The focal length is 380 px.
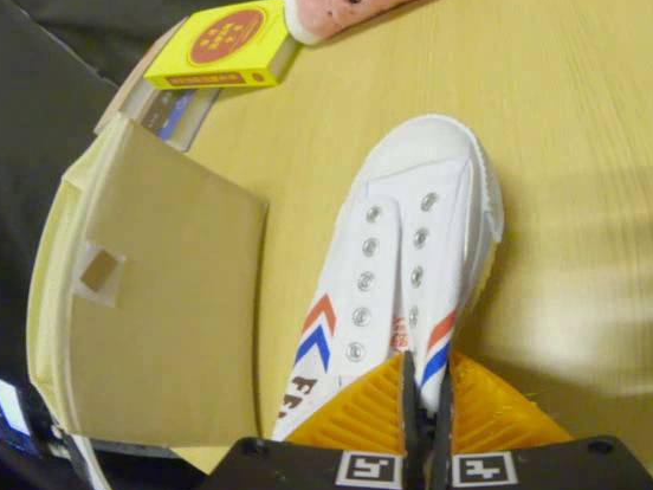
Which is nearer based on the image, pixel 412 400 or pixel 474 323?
pixel 412 400

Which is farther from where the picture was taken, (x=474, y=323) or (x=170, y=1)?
(x=170, y=1)

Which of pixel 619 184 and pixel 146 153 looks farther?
pixel 146 153

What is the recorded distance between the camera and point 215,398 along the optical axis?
0.849 ft

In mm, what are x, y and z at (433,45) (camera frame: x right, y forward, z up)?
(94, 310, 219)

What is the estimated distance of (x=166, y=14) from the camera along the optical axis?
0.70 m

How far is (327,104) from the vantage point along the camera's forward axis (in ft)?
1.22

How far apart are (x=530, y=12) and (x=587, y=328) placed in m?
0.32

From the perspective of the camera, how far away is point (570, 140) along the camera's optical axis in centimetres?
19.4

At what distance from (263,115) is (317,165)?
15.4 cm

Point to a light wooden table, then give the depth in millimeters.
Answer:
(605, 57), 188 millimeters

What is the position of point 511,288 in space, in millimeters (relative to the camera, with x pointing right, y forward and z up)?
(100, 194, -31)

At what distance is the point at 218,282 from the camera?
0.29 m

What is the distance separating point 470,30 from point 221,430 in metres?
0.45

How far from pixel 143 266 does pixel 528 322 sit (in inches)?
9.54

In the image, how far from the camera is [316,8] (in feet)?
1.18

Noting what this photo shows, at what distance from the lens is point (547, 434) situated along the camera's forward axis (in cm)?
7.9

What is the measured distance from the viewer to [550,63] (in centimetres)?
22.0
